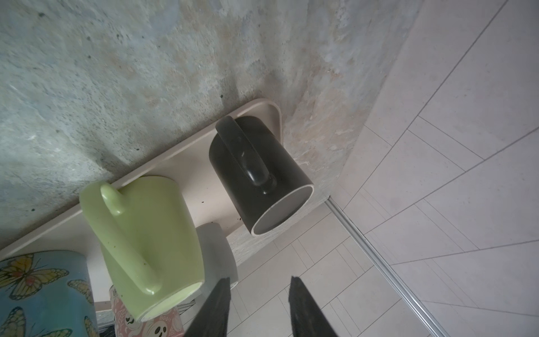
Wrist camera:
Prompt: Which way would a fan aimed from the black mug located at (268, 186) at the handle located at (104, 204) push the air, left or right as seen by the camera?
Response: left

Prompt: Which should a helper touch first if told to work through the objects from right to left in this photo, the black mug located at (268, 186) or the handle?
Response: the black mug

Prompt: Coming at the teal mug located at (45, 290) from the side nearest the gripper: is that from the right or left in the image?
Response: right

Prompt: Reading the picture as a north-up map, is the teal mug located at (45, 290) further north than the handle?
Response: no

